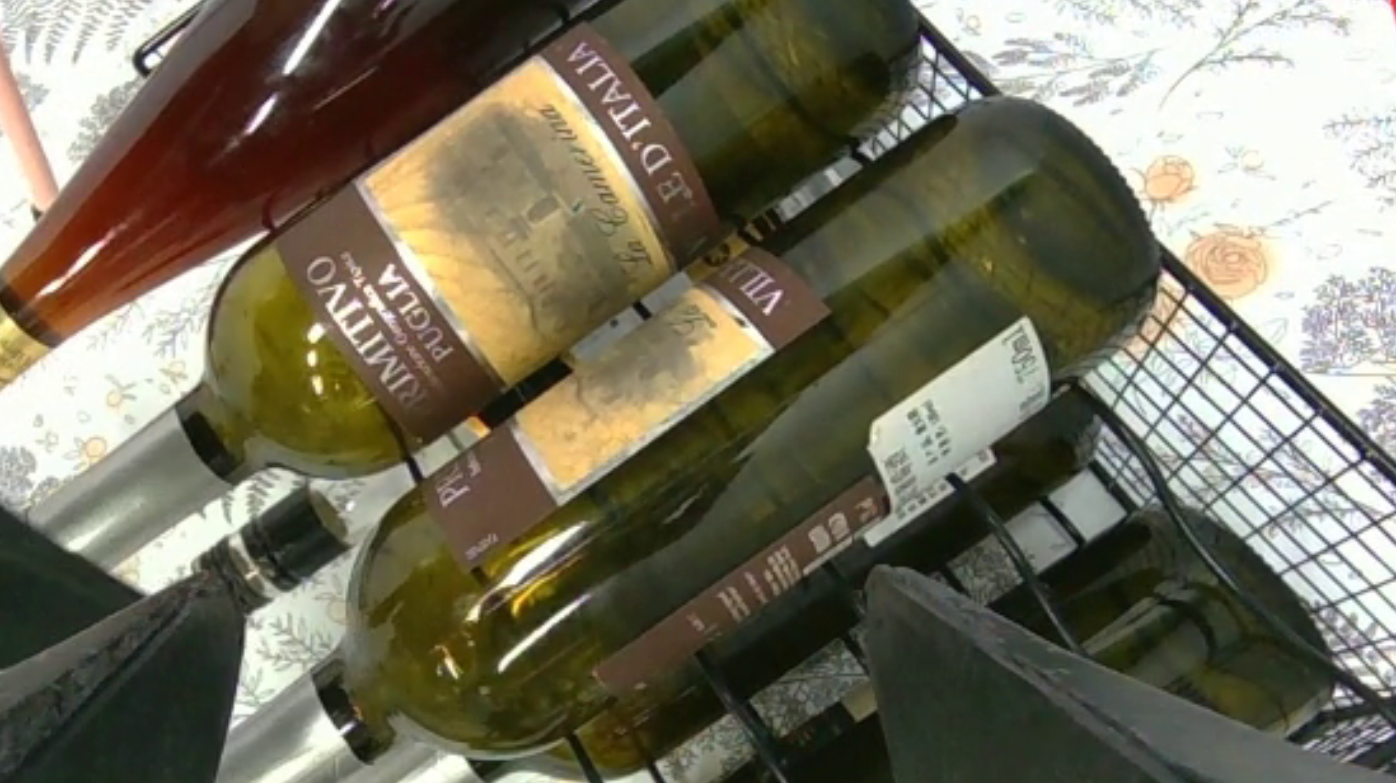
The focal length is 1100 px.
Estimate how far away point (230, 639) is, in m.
0.144
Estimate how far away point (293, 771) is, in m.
0.272
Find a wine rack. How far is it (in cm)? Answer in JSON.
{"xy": [1231, 443], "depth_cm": 37.9}
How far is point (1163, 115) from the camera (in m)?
0.420
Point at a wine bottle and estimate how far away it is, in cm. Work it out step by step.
Pixel: (639, 138)
Edge pixels: (401, 150), (549, 359)
Size in the image = √((549 − 401)² + (359 − 150)²) = 256 px
True size ≈ 6.7 cm
Depth = focal length × true size / size in the image = 1100 × 6.7 / 256 = 28.8 cm
